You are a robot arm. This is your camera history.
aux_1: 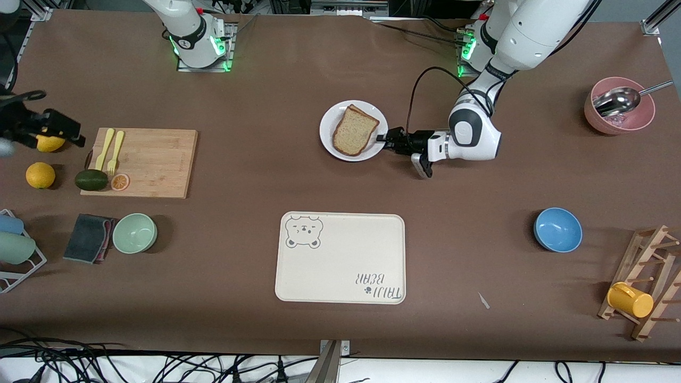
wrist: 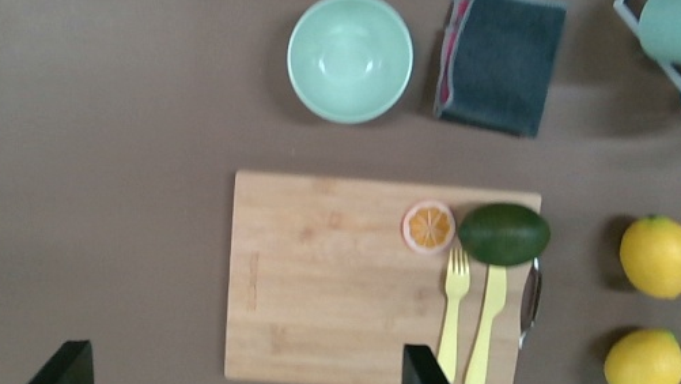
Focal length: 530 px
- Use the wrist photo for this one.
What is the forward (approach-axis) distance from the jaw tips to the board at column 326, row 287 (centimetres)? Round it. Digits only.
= 40
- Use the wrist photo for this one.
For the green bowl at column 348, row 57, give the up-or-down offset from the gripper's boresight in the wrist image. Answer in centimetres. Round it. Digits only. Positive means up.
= 13
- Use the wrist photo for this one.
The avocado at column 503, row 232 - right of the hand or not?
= Yep.
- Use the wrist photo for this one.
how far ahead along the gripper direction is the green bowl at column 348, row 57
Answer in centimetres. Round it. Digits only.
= 39
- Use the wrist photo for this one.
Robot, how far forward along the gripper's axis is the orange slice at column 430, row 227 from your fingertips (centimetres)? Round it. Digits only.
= 39
